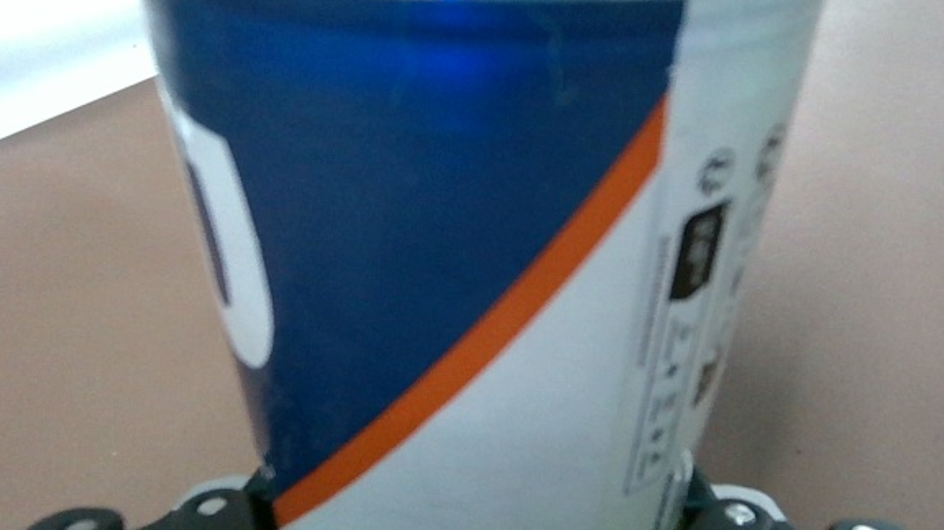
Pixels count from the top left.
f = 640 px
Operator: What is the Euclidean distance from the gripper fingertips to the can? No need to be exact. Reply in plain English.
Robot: roughly 128 mm
